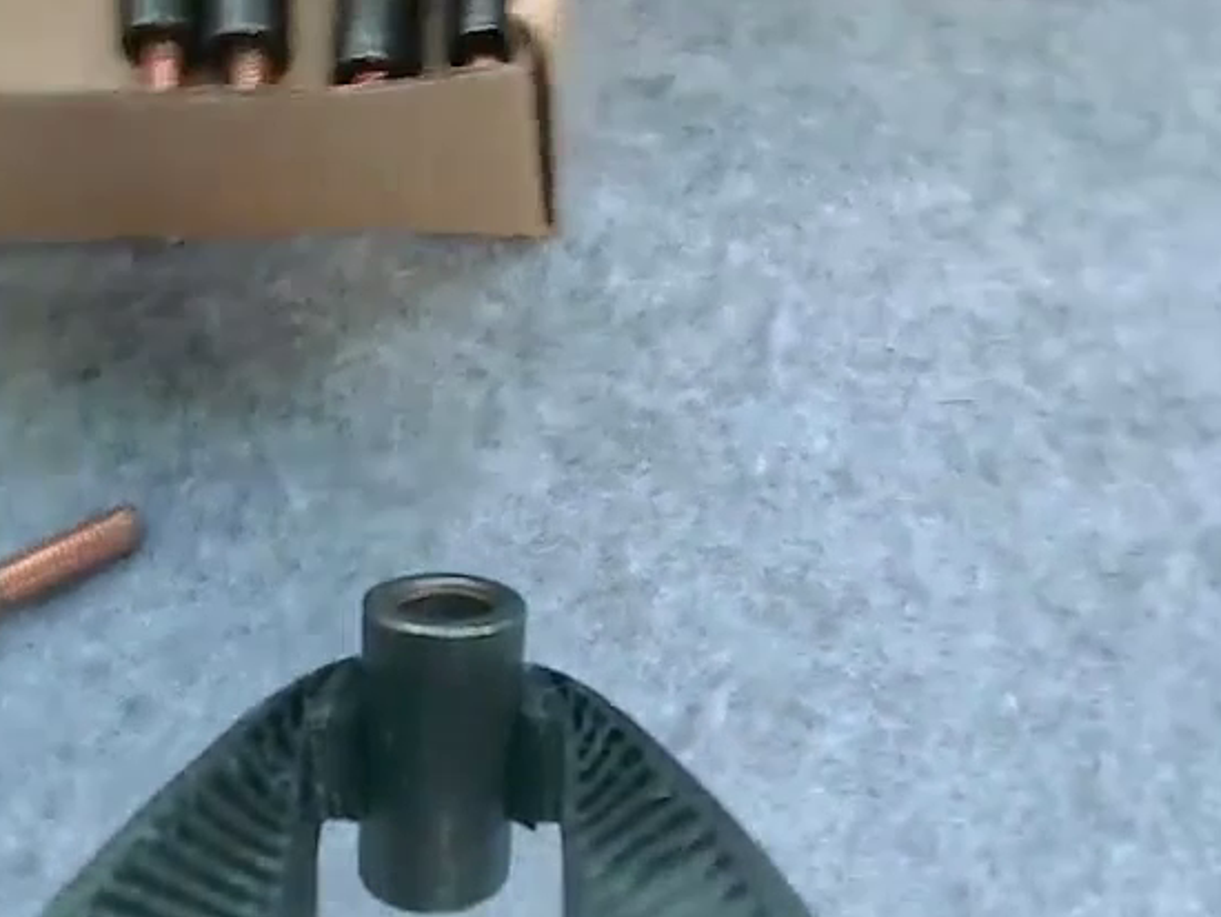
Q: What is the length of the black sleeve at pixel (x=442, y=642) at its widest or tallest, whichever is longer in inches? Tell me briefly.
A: Looks like 1.6 in.
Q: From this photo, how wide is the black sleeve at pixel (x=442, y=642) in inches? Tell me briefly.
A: roughly 0.7 in
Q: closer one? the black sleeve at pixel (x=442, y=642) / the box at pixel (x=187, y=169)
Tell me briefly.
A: Going with the black sleeve.
